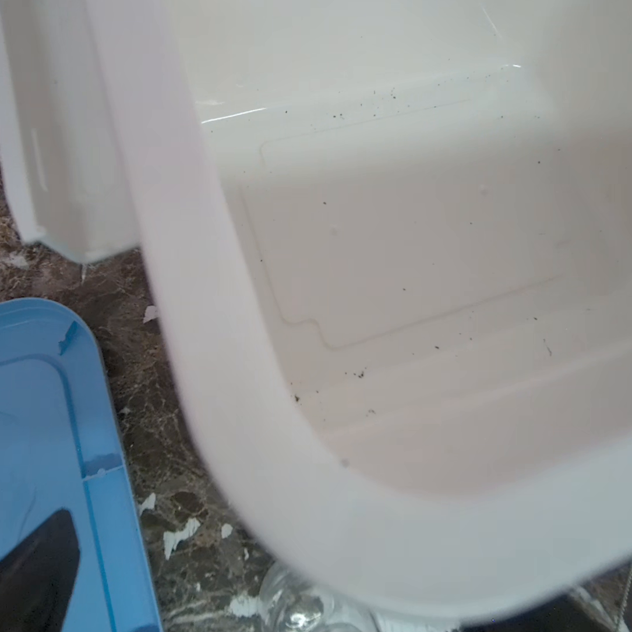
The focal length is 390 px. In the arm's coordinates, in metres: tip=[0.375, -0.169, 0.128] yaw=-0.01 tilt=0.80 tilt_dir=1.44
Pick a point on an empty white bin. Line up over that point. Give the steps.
Empty white bin: at (260, 383)
Going straight down, the gripper lands at: (227, 489)
Gap right in the picture ≈ -0.006 m, after correcting for the viewing angle (in raw pixels, the point is right of the landing spot)
Gap up in the picture ≈ 0.026 m
Picture right, in the arm's axes = (cos(yaw), sin(yaw)) = (cos(-0.01), sin(-0.01)) = (1.000, -0.010)
Picture up, in the arm's axes = (-sin(yaw), cos(yaw)) = (0.010, 1.000)
Move = gap right * picture right + gap up * picture up = -0.006 * (1.000, -0.010) + 0.026 * (0.010, 1.000) = (-0.006, 0.026) m
New position = tip + move = (0.375, -0.169) + (-0.006, 0.026) = (0.369, -0.143) m
Distance to move = sqrt((-0.006)^2 + 0.026^2) = 0.027 m
Lined up before the move (within 0.02 m)? 0.027 >= 0.02, so no
